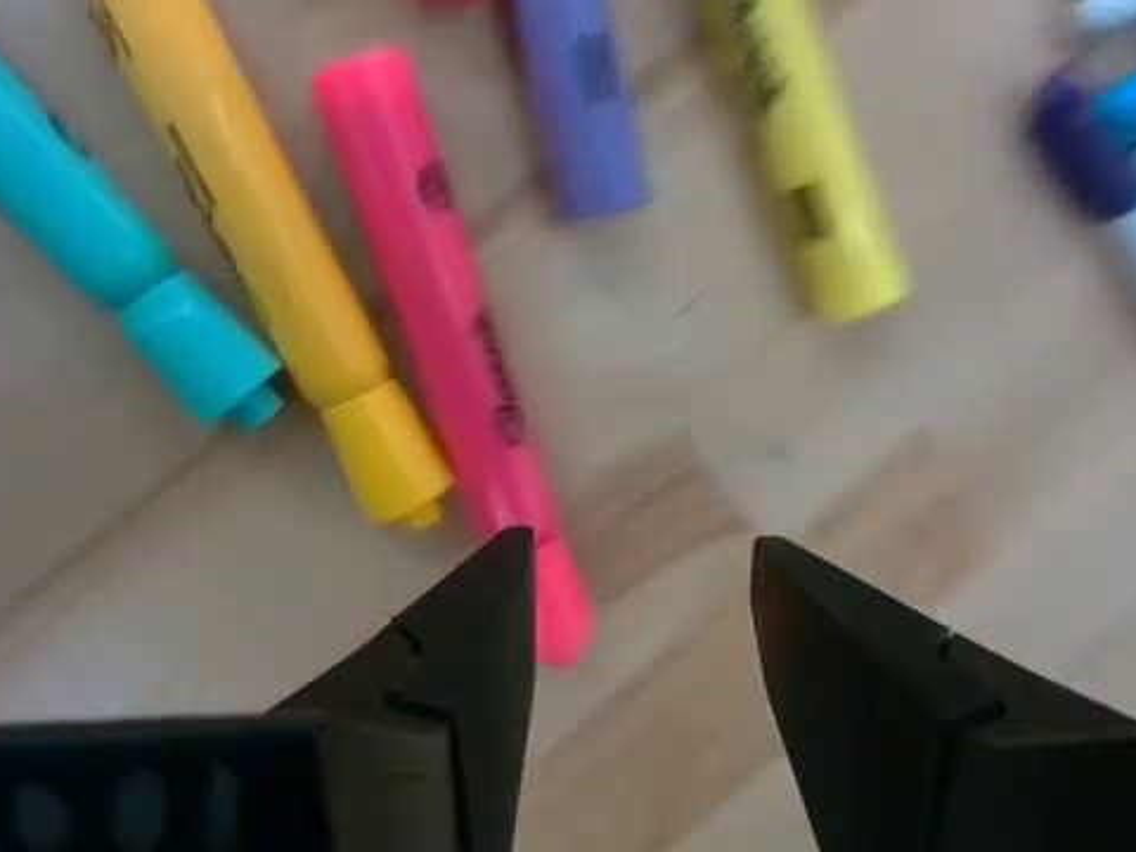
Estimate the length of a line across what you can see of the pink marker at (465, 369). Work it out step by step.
True span ≈ 12.0 cm
Edge pixels: (355, 56), (569, 663)
Apparent span = √((569 − 355)² + (663 − 56)²) = 644 px
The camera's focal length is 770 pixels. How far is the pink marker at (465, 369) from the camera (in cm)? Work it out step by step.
Distance = focal length × true span ÷ apparent span = 770 × 12.0 ÷ 644 = 14.3 cm
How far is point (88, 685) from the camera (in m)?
0.148
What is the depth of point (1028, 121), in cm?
17.7
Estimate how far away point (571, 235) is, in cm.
15.6
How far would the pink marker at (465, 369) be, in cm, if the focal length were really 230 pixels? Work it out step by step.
Distance = focal length × true span ÷ apparent span = 230 × 12.0 ÷ 644 = 4.3 cm
